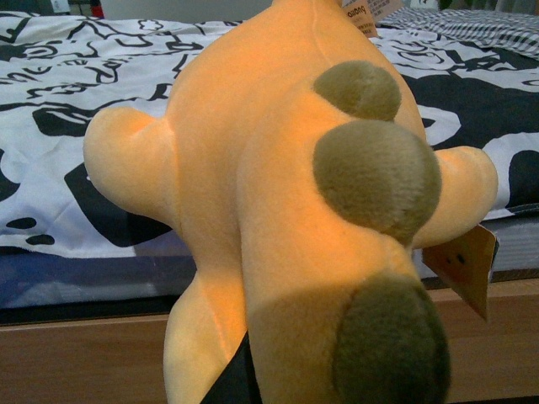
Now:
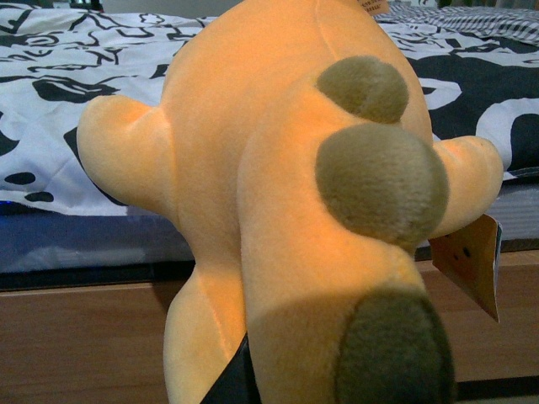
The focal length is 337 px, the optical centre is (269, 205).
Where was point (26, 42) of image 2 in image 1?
[24, 53]
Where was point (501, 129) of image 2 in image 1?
[500, 166]
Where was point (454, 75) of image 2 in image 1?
[453, 101]
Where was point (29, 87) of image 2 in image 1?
[29, 118]
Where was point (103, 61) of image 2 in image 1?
[102, 77]
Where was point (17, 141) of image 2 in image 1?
[18, 184]
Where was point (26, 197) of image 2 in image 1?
[27, 240]
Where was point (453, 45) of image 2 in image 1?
[453, 57]
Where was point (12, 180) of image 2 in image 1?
[13, 225]
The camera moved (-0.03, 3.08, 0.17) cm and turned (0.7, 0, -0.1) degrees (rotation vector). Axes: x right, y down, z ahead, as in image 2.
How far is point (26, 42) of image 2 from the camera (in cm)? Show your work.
Match in image 1: (24, 53)
Lens distortion: small
Without the rotation = (24, 53) rotated by (-0.7, 0, 0.1) degrees = (26, 58)
Parallax in y = 58 − 42 = 16 px
Pixels from centre = 58 − 205 = -147 px
Depth = (focal length × move down − pixels from centre × move ahead) ÷ parallax = (337 × 3.08 − (-147) × 0.17) ÷ 16 = (1037.96 − (-24.99)) ÷ 16 = 1062.95 ÷ 16 = 66.4 cm
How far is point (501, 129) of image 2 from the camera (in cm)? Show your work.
Match in image 1: (500, 166)
Lens distortion: small
Without the rotation = (500, 166) rotated by (-0.7, 0, 0.1) degrees = (500, 171)
Parallax in y = 171 − 129 = 42 px
Pixels from centre = 171 − 205 = -34 px
Depth = (focal length × move down − pixels from centre × move ahead) ÷ parallax = (337 × 3.08 − (-34) × 0.17) ÷ 42 = (1037.96 − (-5.78)) ÷ 42 = 1043.74 ÷ 42 = 24.9 cm
